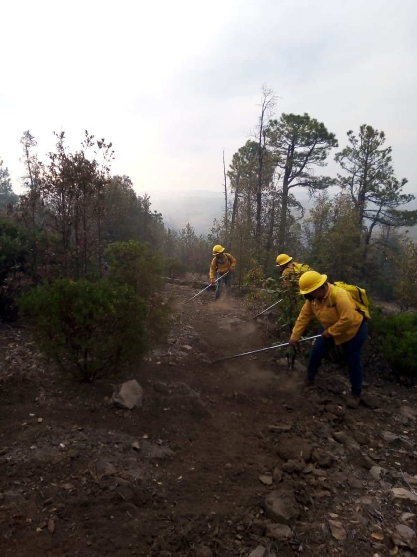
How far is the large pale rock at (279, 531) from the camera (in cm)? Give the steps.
Edge pixels: (266, 530), (293, 534)
Real size ≈ 18.7 cm
Apparent size = √((293 - 266)² + (534 - 530)²) = 27 px
Focal length ≈ 400 px
Depth = focal length × real size / apparent size = 400 × 18.7 / 27 = 277.0 cm
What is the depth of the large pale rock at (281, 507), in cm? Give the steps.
Edge pixels: (262, 506), (299, 506)
Real size ≈ 26.7 cm
Apparent size = 299 - 262 = 37 px
Depth = focal length × real size / apparent size = 400 × 26.7 / 37 = 288.6 cm
